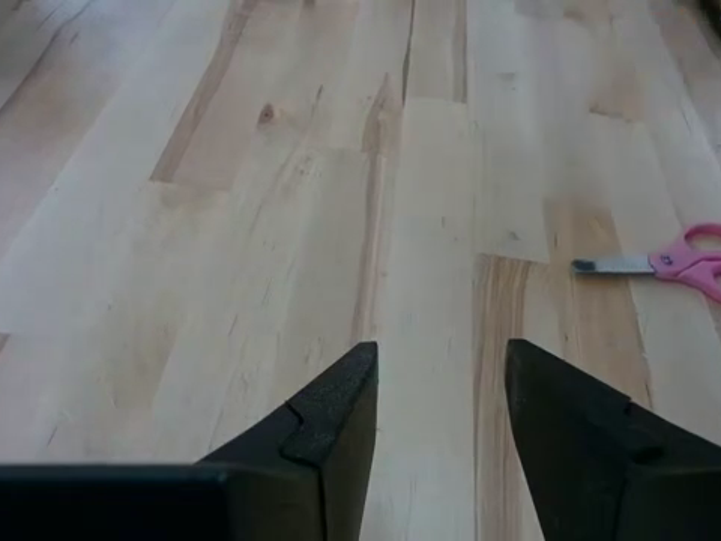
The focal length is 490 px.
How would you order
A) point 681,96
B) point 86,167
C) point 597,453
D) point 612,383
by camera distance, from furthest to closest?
point 681,96, point 86,167, point 612,383, point 597,453

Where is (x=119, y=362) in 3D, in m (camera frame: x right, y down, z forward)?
(-0.098, 0.038, 0.206)

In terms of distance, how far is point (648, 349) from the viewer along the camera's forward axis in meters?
0.226

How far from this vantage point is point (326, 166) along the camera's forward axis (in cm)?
28.1

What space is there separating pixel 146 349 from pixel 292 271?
71 mm

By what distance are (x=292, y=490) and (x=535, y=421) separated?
0.166ft

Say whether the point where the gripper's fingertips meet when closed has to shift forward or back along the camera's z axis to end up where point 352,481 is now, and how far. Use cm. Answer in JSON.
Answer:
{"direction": "back", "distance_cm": 2.9}

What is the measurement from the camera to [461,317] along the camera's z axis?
0.229m

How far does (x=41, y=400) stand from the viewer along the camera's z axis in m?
0.196

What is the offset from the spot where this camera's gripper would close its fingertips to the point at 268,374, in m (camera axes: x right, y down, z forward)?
(-0.057, 0.024, 0.099)

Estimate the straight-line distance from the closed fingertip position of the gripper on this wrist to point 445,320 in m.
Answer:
0.121

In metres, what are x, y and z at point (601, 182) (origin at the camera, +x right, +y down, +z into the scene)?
(0.151, -0.055, 0.292)

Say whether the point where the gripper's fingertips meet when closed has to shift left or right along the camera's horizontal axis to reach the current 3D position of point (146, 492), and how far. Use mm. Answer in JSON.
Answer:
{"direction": "left", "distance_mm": 35}

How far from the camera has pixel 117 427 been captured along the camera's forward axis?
19.1 centimetres

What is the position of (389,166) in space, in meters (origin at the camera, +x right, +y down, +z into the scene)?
(0.018, -0.061, 0.285)

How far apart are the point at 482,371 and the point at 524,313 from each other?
0.133 ft

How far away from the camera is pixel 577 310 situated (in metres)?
0.236

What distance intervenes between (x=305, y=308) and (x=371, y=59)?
0.208m

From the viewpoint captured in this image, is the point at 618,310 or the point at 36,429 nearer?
the point at 36,429

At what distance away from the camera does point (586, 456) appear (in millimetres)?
66

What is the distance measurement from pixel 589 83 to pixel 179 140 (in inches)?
11.48

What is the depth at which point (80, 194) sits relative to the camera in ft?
0.838

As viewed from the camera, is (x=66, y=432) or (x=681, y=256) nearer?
(x=66, y=432)

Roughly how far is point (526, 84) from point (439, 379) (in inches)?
9.56

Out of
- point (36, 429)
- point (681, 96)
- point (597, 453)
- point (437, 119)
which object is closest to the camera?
point (597, 453)

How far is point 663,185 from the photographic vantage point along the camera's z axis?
0.968ft

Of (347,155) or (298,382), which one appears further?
(347,155)
